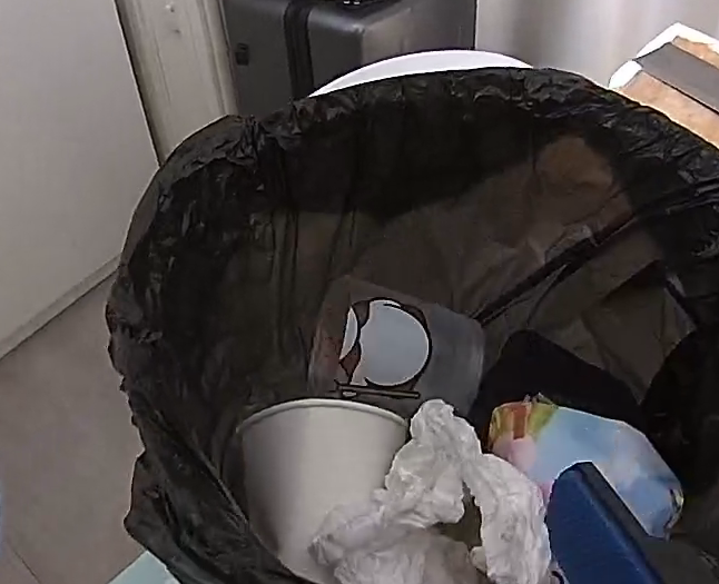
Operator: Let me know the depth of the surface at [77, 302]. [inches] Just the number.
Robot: 55.7
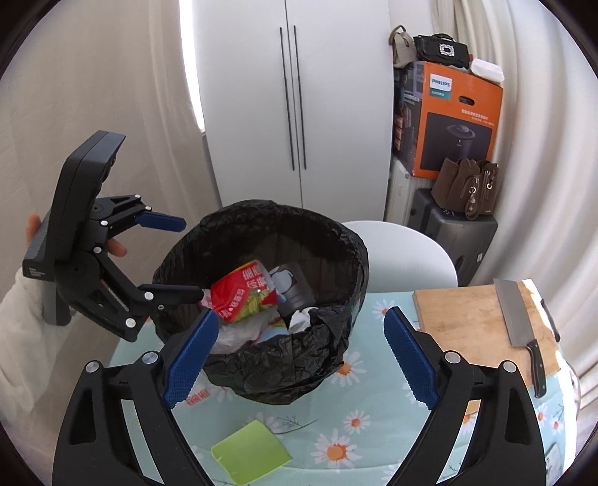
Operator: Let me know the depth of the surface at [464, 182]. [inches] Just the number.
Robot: 26.9
